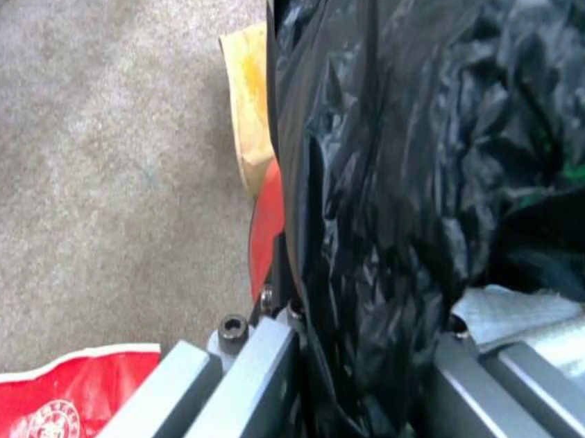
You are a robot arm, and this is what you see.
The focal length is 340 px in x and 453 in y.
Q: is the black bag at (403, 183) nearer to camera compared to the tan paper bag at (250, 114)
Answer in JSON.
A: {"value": true}
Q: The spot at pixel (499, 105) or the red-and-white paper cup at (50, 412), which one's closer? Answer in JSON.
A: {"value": "spot at pixel (499, 105)"}
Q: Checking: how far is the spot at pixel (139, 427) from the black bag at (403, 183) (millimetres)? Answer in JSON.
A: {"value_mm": 63}
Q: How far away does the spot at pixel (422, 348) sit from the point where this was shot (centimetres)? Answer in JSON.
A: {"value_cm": 7.1}
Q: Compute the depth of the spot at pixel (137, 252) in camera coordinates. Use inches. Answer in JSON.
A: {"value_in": 13.9}
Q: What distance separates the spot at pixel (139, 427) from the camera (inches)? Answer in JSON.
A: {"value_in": 2.5}
